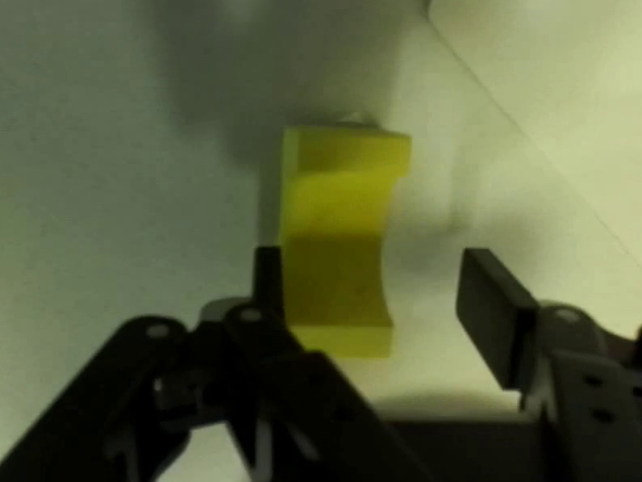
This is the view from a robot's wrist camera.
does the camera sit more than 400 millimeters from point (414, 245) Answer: Nope
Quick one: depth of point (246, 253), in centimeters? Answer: Roughly 18.0 centimeters
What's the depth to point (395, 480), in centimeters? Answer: Roughly 7.5 centimeters
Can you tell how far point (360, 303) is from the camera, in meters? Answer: Roughly 0.160 meters
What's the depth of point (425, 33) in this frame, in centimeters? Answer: Roughly 17.2 centimeters
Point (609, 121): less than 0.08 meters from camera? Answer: Nope
